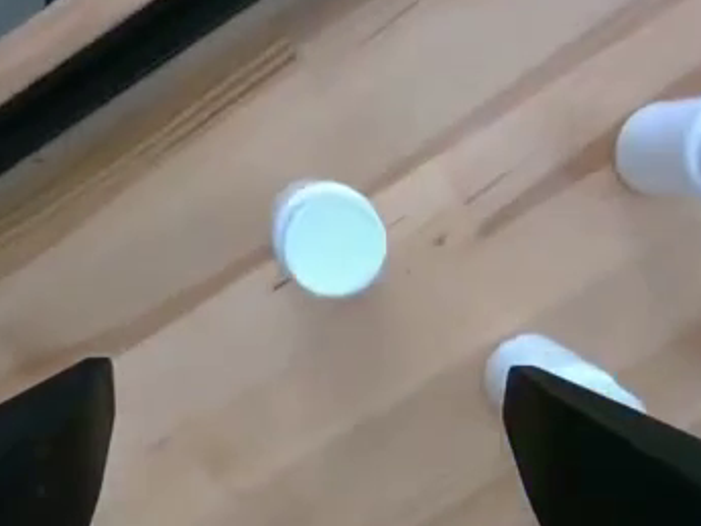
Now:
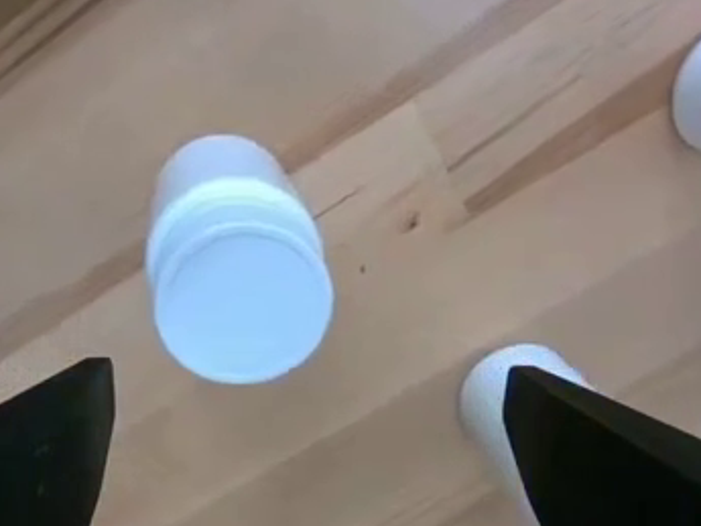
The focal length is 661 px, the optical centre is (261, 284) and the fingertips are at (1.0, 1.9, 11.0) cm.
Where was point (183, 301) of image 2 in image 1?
[302, 239]
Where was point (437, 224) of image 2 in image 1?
[459, 242]
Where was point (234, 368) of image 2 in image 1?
[330, 282]
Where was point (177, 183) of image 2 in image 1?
[289, 194]
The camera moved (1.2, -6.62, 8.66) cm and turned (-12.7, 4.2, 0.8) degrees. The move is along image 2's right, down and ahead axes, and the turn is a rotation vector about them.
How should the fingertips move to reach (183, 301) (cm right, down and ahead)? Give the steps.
In image 1: (302, 239)
Lens distortion: small
With the camera's turn undone = (302, 239) rotated by (12.7, -4.2, -0.8) degrees = (252, 87)
Parallax in y = 87 - 301 = -214 px
Pixels from centre = 87 - 284 = -197 px
Depth = (focal length * move down - pixels from centre * move ahead) / parallax = (661 * (-6.62) - (-197) * 8.66) / (-214) = (-4375.82 - (-1706.02)) / (-214) = -2669.8 / (-214) = 12.5 cm
Right of the camera = (x - centre x) * depth / focal length = (183 - 261) * 12.5 / 661 = -1.5 cm
Down from the camera = (y - centre y) * depth / focal length = (301 - 284) * 12.5 / 661 = 0.3 cm
Offset = (right, down, depth) - fingertips = (-1.5, 0.3, 12.5) - (1.0, 1.9, 11.0) = (-2.5, -1.6, 1.5) cm
If I closed now, would that point be between the fingertips? no
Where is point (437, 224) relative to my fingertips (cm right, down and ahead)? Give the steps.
In image 1: (459, 242)
Lens distortion: small
With the camera's turn undone = (459, 242) rotated by (12.7, -4.2, -0.8) degrees = (412, 90)
Parallax in y = 90 - 224 = -134 px
Pixels from centre = 90 - 284 = -194 px
Depth = (focal length * move down - pixels from centre * move ahead) / parallax = (661 * (-6.62) - (-194) * 8.66) / (-134) = (-4375.82 - (-1680.04)) / (-134) = -2695.78 / (-134) = 20.1 cm
Right of the camera = (x - centre x) * depth / focal length = (437 - 261) * 20.1 / 661 = 5.4 cm
Down from the camera = (y - centre y) * depth / focal length = (224 - 284) * 20.1 / 661 = -1.8 cm
Offset = (right, down, depth) - fingertips = (5.4, -1.8, 20.1) - (1.0, 1.9, 11.0) = (4.4, -3.7, 9.1) cm
If I closed now, would that point be between the fingertips? no
